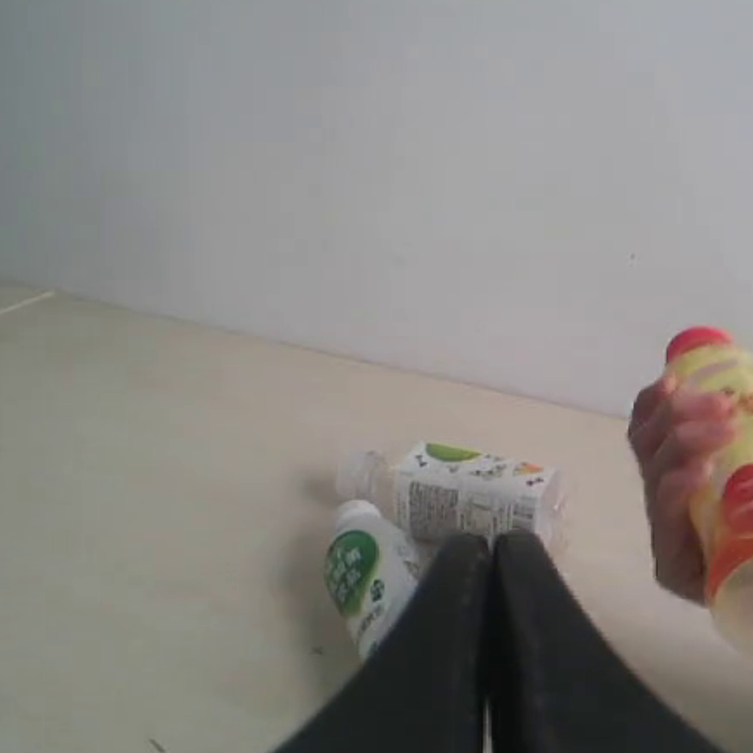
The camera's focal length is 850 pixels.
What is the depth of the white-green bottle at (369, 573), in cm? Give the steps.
True size ≈ 6.0 cm
Edges: (330, 593), (415, 550)
Apparent size = √((415 - 330)² + (593 - 550)²) = 95 px
Depth = focal length × true size / apparent size = 850 × 6.0 / 95 = 53.7 cm
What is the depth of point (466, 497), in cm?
62.2
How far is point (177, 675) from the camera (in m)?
0.534
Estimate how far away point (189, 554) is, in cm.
64.4
